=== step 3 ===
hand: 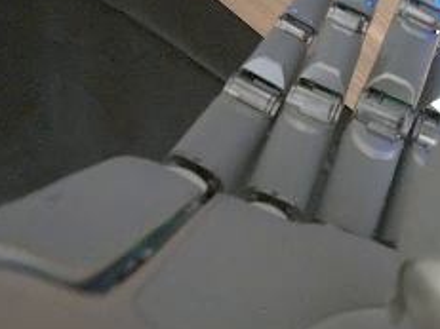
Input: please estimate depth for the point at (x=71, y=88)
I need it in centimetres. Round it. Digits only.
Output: 55
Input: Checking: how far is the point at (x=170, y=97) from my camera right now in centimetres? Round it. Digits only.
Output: 54
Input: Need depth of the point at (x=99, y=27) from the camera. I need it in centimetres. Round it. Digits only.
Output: 56
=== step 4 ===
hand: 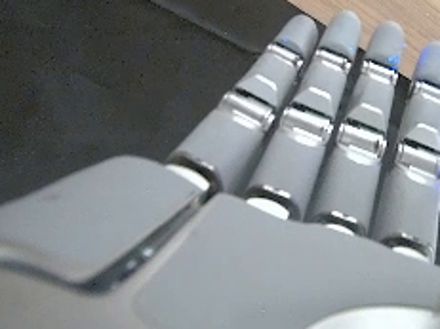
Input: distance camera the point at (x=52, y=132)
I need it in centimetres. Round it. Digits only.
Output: 48
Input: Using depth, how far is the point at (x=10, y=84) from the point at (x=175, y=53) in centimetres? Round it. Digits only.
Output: 15
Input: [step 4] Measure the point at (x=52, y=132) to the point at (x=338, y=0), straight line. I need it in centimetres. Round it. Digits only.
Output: 31
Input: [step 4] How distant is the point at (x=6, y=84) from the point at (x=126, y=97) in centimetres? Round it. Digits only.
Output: 10
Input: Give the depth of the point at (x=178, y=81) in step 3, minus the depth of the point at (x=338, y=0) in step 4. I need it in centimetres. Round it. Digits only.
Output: 10
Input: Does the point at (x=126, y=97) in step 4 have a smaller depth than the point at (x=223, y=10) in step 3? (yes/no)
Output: yes
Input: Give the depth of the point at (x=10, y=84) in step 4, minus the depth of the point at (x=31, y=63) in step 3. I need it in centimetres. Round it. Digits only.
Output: -7
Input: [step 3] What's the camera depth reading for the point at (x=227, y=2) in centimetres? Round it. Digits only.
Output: 55
